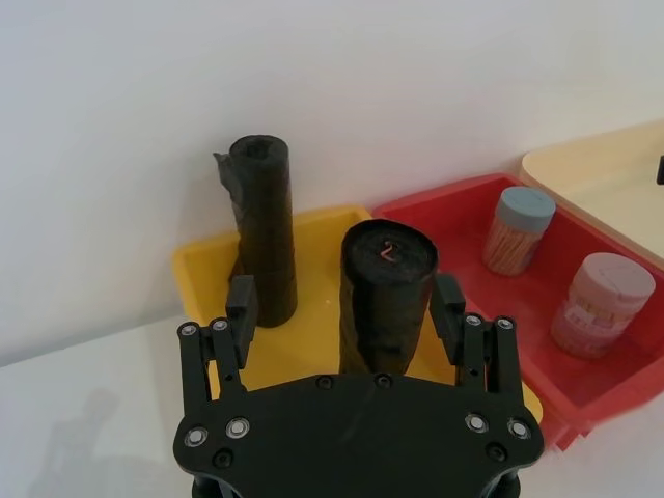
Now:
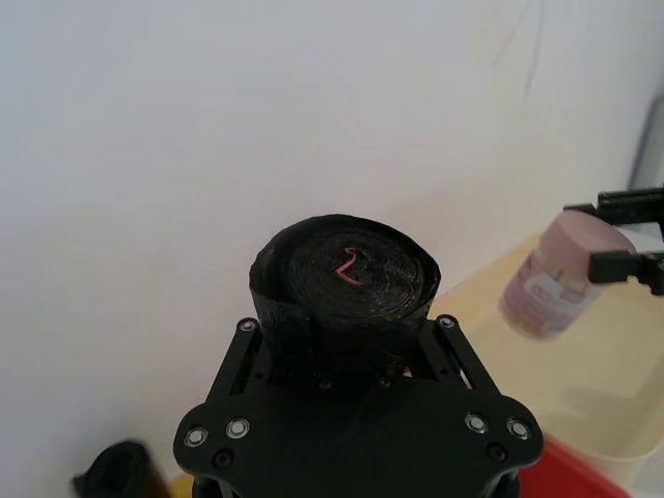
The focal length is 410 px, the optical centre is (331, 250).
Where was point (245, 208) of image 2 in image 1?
out of view
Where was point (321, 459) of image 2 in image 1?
on the gripper
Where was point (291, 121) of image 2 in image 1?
out of view
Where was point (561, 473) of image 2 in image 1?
[661, 288]
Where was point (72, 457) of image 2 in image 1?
[225, 132]
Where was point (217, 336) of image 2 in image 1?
[361, 72]
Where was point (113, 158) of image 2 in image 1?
out of view
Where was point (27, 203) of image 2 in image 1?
out of view
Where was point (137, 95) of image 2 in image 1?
out of view
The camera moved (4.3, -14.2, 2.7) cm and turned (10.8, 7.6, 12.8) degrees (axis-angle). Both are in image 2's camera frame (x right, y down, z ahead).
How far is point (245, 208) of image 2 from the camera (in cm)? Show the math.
In image 1: out of view, so can't triangulate
Estimated depth: about 29.6 cm
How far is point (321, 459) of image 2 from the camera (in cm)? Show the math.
In image 1: it moves with the camera, so can't triangulate
Estimated depth: about 9.8 cm
